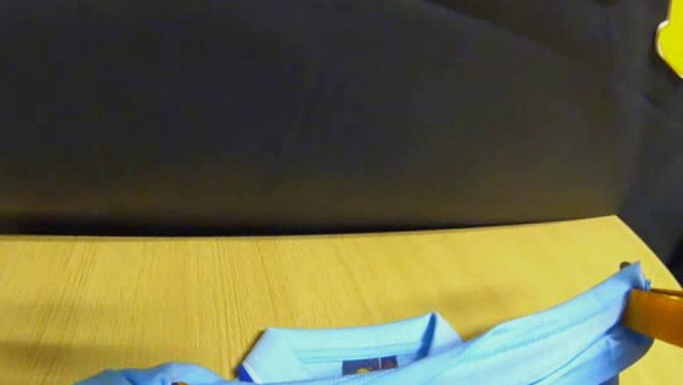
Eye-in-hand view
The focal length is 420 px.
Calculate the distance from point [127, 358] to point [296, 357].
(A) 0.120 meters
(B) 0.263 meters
A
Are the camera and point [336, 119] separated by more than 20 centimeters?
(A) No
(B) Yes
B
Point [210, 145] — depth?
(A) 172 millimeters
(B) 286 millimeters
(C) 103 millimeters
B
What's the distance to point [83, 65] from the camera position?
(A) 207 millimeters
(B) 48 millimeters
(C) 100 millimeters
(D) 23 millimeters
A
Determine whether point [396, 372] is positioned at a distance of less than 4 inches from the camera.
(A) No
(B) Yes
A
